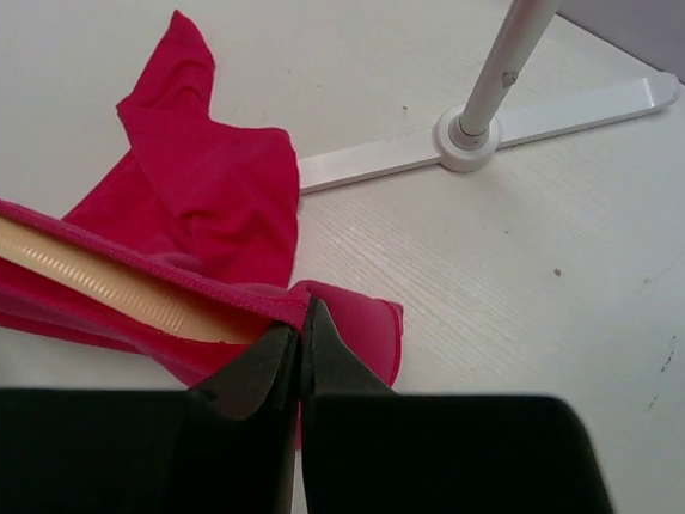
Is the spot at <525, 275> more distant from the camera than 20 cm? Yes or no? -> Yes.
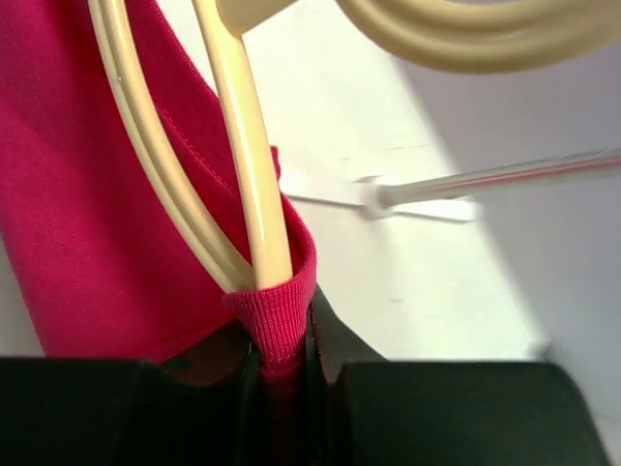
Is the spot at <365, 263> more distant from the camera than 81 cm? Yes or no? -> No.
